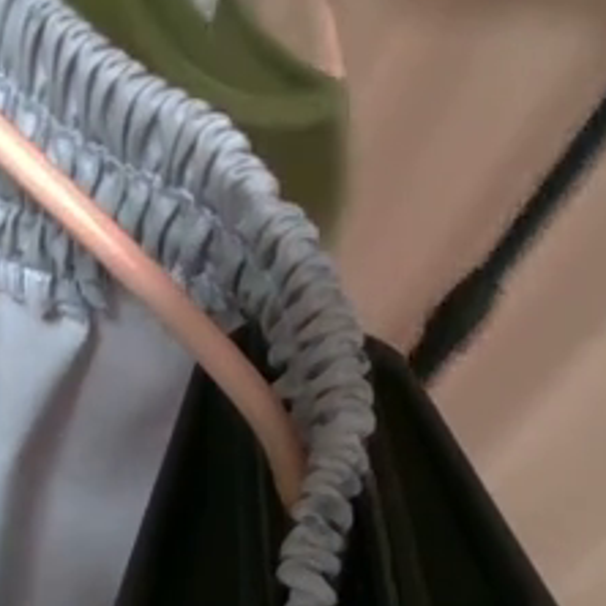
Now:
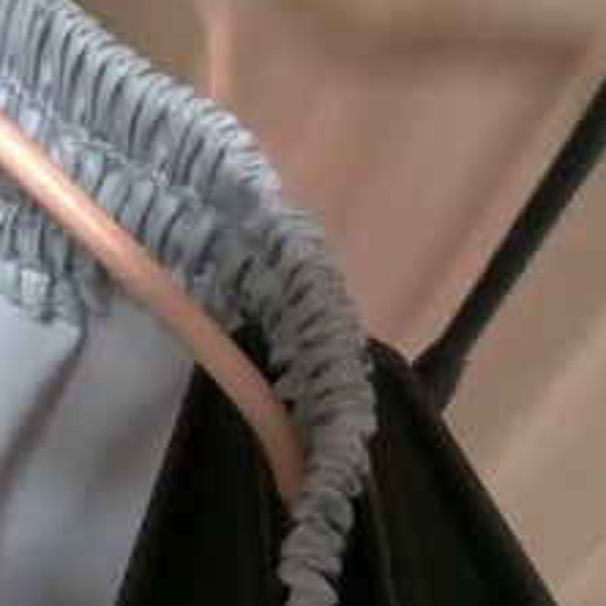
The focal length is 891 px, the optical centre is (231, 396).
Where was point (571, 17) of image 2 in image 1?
out of view
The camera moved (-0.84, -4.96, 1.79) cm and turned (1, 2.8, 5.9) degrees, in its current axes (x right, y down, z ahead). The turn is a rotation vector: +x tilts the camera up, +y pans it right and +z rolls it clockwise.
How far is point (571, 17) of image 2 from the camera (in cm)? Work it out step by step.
In image 1: out of view, so can't triangulate
Depth ≈ 59.6 cm
